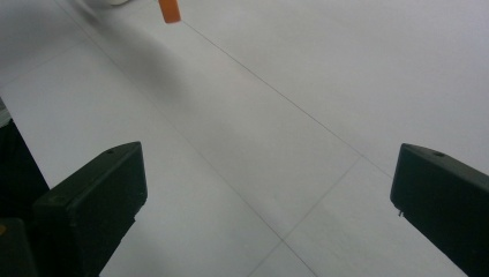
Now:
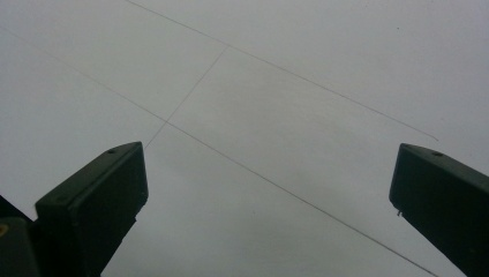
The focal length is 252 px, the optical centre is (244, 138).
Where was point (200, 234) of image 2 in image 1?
out of view
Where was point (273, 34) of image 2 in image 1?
hidden
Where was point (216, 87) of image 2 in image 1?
[342, 206]
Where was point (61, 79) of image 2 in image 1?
[175, 150]
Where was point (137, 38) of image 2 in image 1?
[258, 120]
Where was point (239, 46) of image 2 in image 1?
[373, 158]
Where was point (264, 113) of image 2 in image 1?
[401, 261]
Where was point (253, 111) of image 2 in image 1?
[386, 253]
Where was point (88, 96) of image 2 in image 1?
[199, 179]
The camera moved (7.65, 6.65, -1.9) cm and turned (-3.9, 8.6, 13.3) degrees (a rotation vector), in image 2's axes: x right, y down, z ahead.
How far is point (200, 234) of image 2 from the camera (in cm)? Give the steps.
Match in image 1: out of view, so can't triangulate
Depth ~ 16.8 cm
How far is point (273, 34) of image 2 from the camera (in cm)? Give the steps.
Match in image 1: hidden, so can't triangulate
Depth ~ 23.6 cm
